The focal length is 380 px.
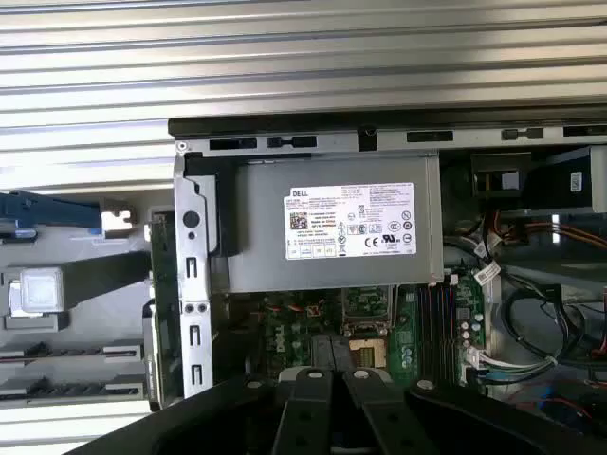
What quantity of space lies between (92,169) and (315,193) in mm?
271

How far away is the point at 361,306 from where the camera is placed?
36.6 centimetres

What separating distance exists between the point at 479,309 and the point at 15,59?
0.527 metres

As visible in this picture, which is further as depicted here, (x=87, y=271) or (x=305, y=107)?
(x=305, y=107)

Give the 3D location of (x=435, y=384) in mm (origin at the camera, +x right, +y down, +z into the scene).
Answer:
(37, 43, 106)

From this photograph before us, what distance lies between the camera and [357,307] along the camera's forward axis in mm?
366

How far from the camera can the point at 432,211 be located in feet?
0.734

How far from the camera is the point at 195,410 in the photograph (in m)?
0.092

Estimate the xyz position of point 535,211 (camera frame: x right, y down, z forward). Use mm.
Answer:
(175, -15, 282)

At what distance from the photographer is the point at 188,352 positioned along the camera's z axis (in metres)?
0.207

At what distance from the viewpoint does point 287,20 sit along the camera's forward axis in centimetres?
37.3

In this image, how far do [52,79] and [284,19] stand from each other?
0.790 feet

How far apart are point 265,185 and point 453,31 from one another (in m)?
0.286

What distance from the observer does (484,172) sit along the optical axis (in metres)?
0.226

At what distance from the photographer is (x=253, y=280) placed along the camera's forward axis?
0.222m

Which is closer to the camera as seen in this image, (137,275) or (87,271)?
(87,271)

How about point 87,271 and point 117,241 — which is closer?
point 87,271
